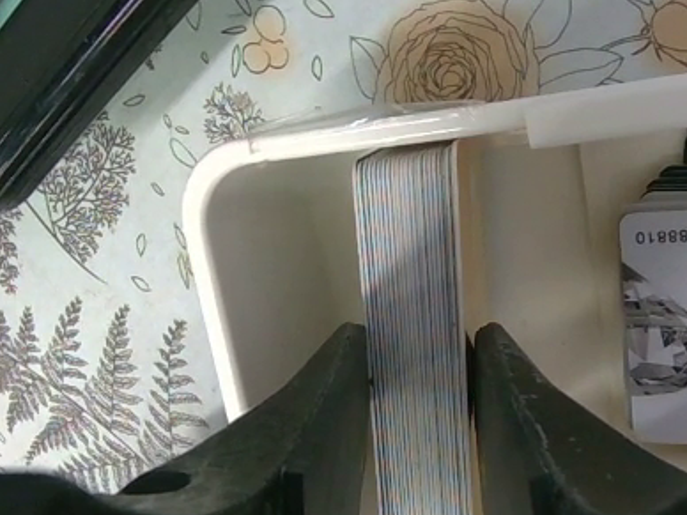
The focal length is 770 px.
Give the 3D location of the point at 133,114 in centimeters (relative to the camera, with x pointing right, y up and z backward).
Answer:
(-5.9, 4.1, -22.3)

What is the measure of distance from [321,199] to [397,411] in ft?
0.155

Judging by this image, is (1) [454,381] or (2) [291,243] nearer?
(1) [454,381]

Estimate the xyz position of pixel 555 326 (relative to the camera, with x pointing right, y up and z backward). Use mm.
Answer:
(51, -17, -181)

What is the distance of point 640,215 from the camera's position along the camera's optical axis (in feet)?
0.522

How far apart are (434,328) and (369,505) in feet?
0.134

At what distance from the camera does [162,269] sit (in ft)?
0.764

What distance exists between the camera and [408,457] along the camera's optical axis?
146 millimetres

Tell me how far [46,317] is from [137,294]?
0.037m

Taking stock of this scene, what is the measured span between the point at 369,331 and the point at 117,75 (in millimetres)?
74

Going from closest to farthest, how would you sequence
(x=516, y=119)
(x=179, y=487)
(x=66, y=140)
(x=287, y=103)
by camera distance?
(x=179, y=487)
(x=516, y=119)
(x=66, y=140)
(x=287, y=103)

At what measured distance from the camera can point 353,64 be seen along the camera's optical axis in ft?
0.636

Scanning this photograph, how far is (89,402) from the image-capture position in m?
0.257

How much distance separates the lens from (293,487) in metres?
0.073

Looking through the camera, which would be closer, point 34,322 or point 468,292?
point 468,292

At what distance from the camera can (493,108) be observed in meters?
0.124

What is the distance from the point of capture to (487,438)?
0.116 m

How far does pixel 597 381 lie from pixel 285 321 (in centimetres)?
7.9

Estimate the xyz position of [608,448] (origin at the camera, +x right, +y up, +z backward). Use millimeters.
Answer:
(29, -21, -82)

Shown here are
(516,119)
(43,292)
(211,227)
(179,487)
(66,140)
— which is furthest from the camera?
(43,292)

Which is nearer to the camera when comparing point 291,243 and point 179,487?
point 179,487

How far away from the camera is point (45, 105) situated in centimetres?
16.4

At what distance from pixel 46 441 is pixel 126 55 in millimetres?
162
